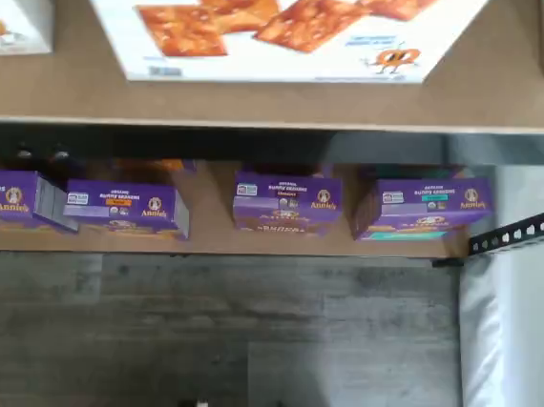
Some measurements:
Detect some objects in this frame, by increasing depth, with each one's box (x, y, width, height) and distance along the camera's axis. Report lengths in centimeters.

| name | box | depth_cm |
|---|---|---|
| purple snack box | [233, 172, 109, 63] | 71.6 |
| purple snack box | [64, 180, 125, 60] | 71.6 |
| purple snack box | [352, 178, 140, 62] | 71.7 |
| purple snack box | [111, 158, 86, 15] | 87.7 |

